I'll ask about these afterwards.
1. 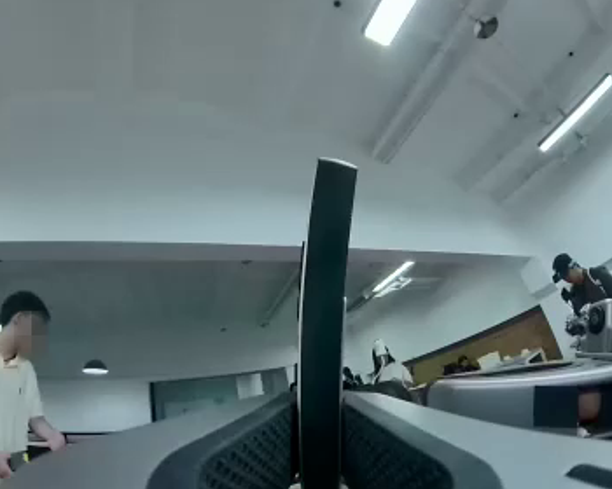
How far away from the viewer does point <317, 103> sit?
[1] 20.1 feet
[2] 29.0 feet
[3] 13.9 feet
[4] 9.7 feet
[4] 9.7 feet
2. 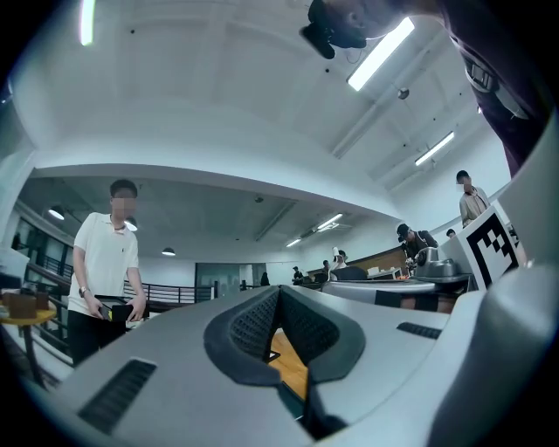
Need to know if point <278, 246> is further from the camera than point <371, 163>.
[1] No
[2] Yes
[2] Yes
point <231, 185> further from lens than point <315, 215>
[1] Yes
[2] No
[2] No
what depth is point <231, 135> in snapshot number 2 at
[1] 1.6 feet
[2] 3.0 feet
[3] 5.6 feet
[3] 5.6 feet
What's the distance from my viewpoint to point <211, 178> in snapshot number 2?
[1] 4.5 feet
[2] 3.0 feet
[1] 4.5 feet
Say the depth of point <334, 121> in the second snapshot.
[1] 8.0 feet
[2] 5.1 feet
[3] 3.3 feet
[1] 8.0 feet
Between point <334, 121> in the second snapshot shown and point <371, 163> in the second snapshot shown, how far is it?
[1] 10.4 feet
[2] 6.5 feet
[2] 6.5 feet
